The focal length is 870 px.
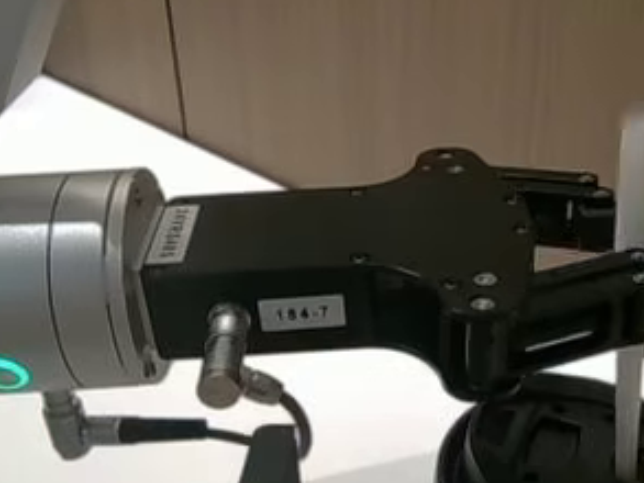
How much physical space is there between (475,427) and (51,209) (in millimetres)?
141

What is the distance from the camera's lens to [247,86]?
1.971ft

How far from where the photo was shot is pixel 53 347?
219mm

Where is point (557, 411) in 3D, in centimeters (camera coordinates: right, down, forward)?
(7.5, 5.5, 26.9)

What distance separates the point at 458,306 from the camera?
18.4 centimetres

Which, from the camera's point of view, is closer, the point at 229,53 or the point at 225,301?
the point at 225,301

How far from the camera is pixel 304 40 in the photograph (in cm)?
53.6

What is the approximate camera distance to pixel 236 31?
1.909ft

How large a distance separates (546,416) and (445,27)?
246mm

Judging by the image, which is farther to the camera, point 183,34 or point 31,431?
point 183,34

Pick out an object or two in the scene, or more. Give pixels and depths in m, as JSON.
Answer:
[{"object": "straw", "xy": [631, 227], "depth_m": 0.206}]

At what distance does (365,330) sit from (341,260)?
0.020m

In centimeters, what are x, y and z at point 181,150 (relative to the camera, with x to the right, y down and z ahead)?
(-10.5, -6.9, 67.4)

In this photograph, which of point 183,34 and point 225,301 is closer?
point 225,301

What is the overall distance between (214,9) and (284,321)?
1.379 feet

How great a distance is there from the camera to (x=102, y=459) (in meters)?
0.411

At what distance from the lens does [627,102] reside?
387 millimetres

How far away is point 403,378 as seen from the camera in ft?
1.438
